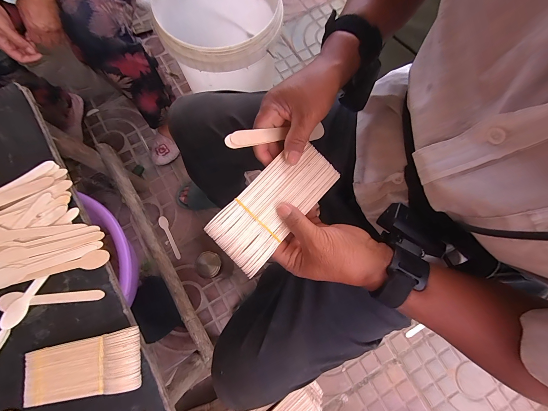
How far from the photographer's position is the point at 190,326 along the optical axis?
1.942 ft

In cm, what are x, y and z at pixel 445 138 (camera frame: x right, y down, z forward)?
(15.9, -6.2, 23.5)

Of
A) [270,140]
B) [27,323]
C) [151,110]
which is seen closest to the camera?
[270,140]

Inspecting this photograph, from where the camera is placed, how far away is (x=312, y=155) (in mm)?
301

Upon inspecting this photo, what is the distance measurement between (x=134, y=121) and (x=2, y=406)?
0.888 metres

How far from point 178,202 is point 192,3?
23.37 inches

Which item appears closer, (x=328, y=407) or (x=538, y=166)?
(x=538, y=166)

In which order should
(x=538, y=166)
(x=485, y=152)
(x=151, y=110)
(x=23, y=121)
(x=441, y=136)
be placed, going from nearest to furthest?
(x=538, y=166), (x=485, y=152), (x=441, y=136), (x=23, y=121), (x=151, y=110)

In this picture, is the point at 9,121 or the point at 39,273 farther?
the point at 9,121

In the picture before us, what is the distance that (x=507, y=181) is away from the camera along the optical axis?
0.184 meters

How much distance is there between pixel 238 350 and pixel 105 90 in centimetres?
110.9

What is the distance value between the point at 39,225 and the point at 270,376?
0.436m

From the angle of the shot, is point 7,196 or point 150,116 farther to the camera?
point 150,116

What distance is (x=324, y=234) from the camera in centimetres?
25.4

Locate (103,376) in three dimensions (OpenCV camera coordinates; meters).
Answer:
(-0.238, 0.238, 0.353)

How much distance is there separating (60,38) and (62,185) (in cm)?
47.0

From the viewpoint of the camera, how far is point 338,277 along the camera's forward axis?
10.03 inches

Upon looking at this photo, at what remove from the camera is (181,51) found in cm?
60.2

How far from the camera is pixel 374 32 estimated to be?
29.0cm

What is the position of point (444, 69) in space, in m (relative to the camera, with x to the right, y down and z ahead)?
(0.155, -0.124, 0.231)

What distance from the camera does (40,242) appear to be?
0.415 m

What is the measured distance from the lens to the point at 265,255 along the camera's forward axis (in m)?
0.271

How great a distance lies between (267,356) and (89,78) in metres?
1.214
